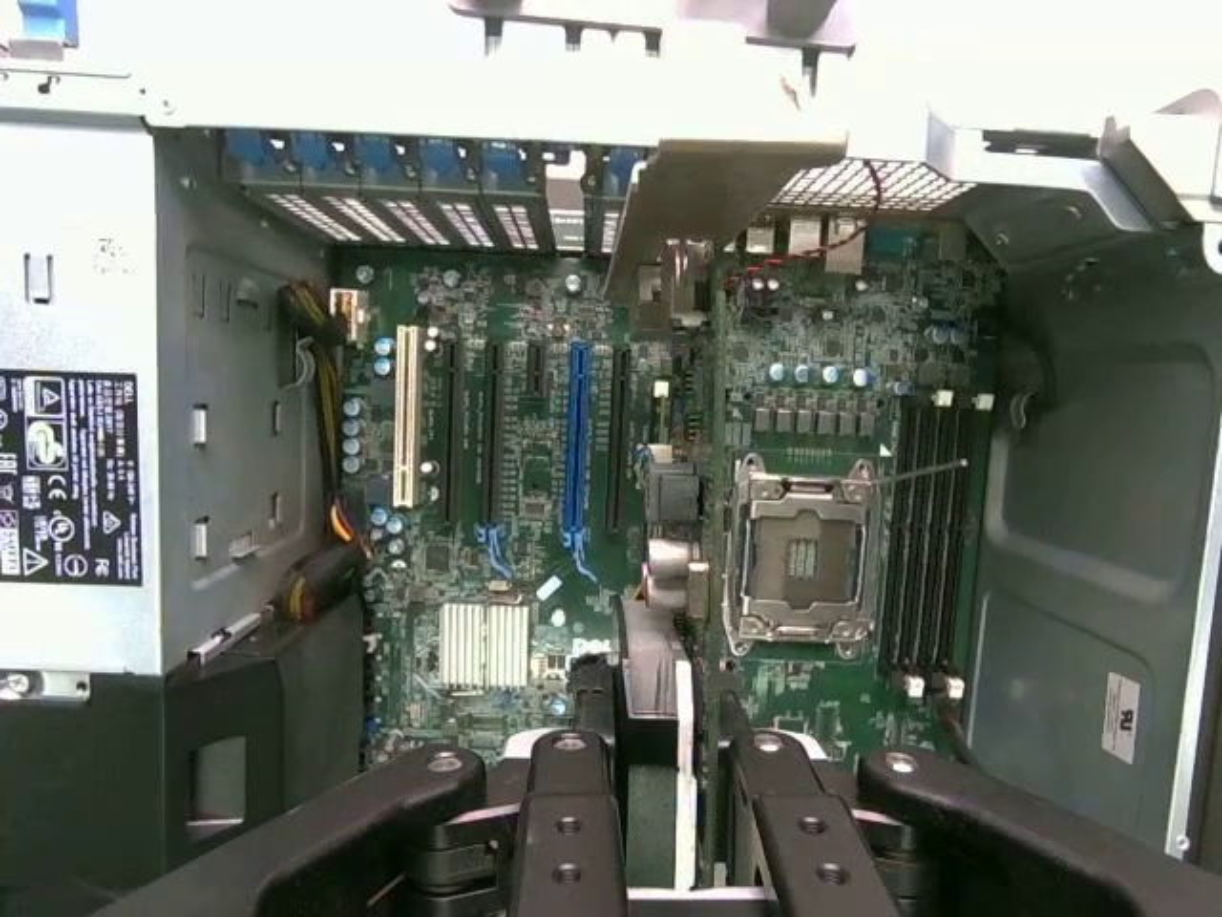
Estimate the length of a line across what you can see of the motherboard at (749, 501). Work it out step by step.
Actual size ≈ 30.6 cm
Edges: (368, 516), (982, 492)
Apparent size = √((982 − 368)² + (516 − 492)²) = 614 px
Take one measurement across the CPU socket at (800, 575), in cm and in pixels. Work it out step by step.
Actual size ≈ 8.2 cm
Edges: (797, 640), (806, 477)
Apparent size = √((806 − 797)² + (640 − 477)²) = 163 px
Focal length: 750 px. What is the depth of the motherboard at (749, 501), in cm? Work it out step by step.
Depth = focal length × actual size / apparent size = 750 × 30.6 / 614 = 37.4 cm
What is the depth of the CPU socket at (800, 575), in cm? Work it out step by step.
Depth = focal length × actual size / apparent size = 750 × 8.2 / 163 = 37.7 cm
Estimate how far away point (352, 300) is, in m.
0.340
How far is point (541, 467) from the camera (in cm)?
37.1
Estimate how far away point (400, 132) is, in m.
0.212
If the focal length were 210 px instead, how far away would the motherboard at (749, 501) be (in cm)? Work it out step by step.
Depth = focal length × actual size / apparent size = 210 × 30.6 / 614 = 10.5 cm
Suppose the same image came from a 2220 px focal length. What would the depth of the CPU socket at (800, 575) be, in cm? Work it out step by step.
Depth = focal length × actual size / apparent size = 2220 × 8.2 / 163 = 111.7 cm
